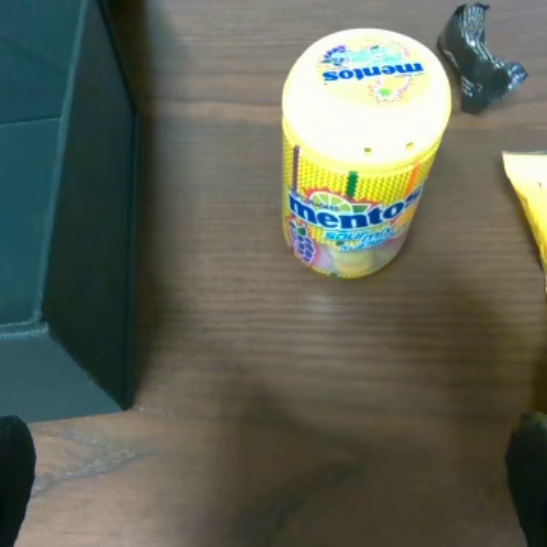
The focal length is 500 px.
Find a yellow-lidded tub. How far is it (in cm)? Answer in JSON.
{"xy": [366, 104], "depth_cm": 15.0}
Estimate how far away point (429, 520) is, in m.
0.172
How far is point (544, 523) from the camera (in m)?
0.082
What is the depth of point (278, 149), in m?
0.270
